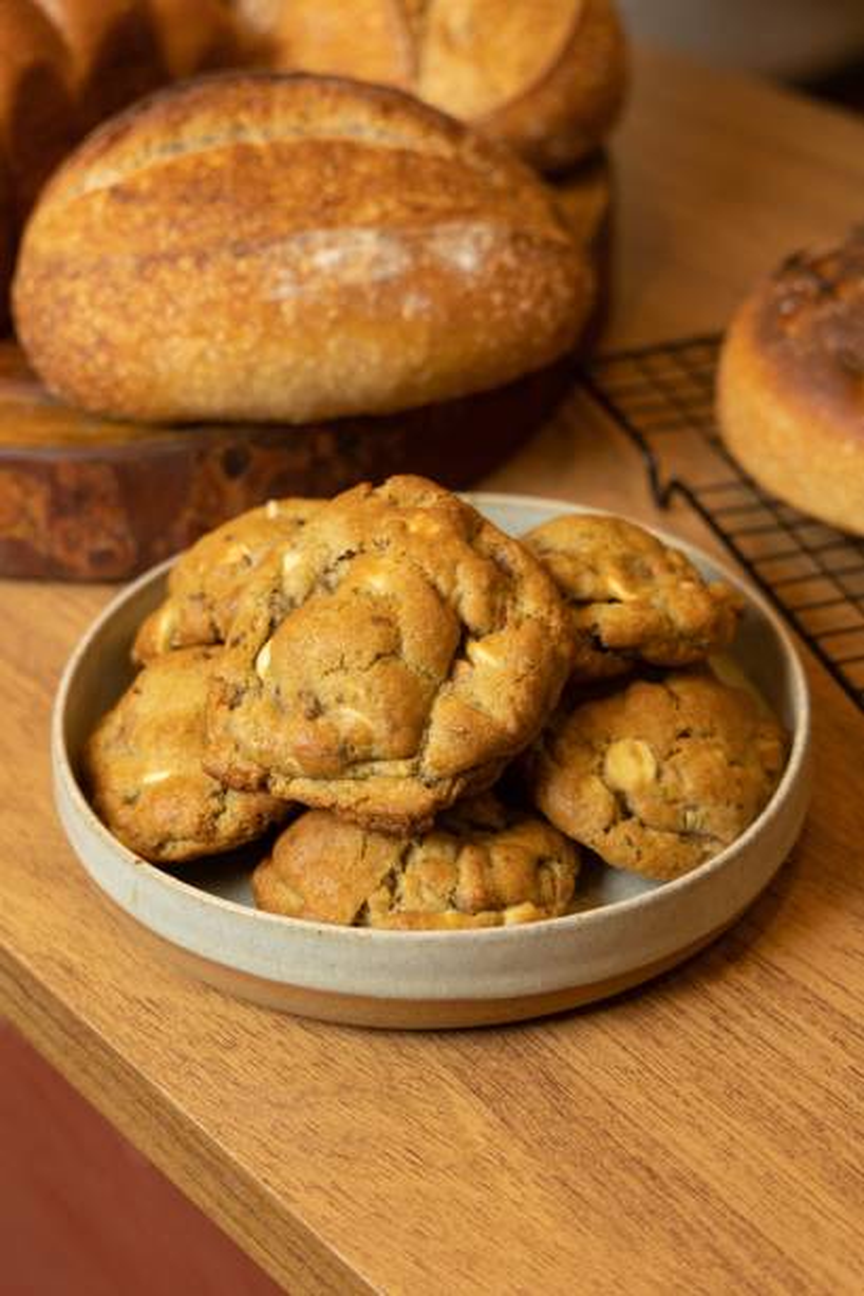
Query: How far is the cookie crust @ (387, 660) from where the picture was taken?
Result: About 71.2 cm
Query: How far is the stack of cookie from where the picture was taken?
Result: About 71.3 cm
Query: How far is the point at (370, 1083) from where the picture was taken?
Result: About 73.9 cm
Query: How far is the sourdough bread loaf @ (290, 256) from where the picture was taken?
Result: About 91.4 cm
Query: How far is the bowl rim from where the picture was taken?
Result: About 70.6 cm
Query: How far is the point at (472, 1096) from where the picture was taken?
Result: About 73.5 cm
